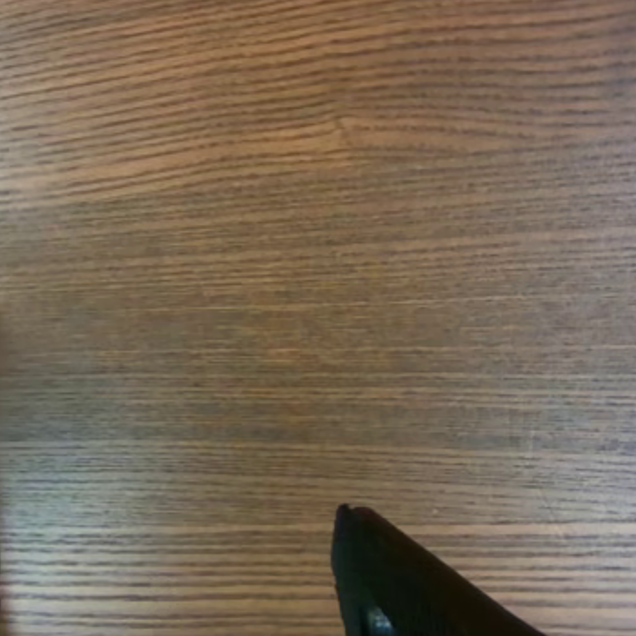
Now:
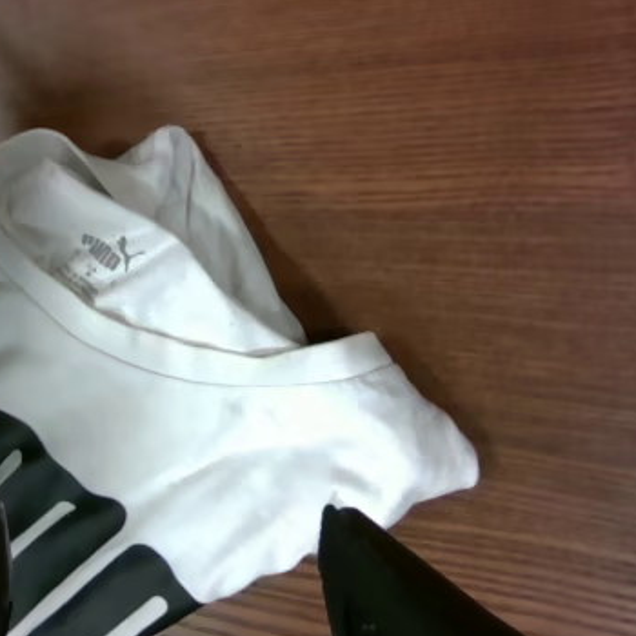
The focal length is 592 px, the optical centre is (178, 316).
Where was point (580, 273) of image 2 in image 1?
[306, 249]
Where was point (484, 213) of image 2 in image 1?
[201, 193]
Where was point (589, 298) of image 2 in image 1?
[319, 275]
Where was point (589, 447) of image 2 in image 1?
[341, 430]
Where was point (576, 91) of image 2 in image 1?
[273, 42]
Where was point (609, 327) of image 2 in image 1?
[342, 304]
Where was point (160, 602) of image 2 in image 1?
out of view
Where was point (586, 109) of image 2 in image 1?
[286, 63]
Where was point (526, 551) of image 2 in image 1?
[298, 540]
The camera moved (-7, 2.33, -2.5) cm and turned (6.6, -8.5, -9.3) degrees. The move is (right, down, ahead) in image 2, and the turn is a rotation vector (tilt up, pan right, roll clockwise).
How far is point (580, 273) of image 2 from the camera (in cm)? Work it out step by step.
In image 1: (306, 249)
Lens distortion: small
With the camera's turn undone = (306, 249) rotated by (-6.6, 8.5, 9.3) degrees = (405, 346)
Shift in x = 405 − 580 = -175 px
Pixels from centre = 405 − 178 = 227 px
Depth = (focal length × move right − pixels from centre × move ahead) / shift = (592 × (-7) − 227 × (-2.5)) / (-175) = (-4144 − (-567.5)) / (-175) = -3576.5 / (-175) = 20.4 cm
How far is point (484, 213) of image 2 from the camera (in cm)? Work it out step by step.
In image 1: (201, 193)
Lens distortion: small
With the camera's turn undone = (201, 193) rotated by (-6.6, 8.5, 9.3) degrees = (303, 273)
Shift in x = 303 − 484 = -181 px
Pixels from centre = 303 − 178 = 125 px
Depth = (focal length × move right − pixels from centre × move ahead) / shift = (592 × (-7) − 125 × (-2.5)) / (-181) = (-4144 − (-312.5)) / (-181) = -3831.5 / (-181) = 21.2 cm
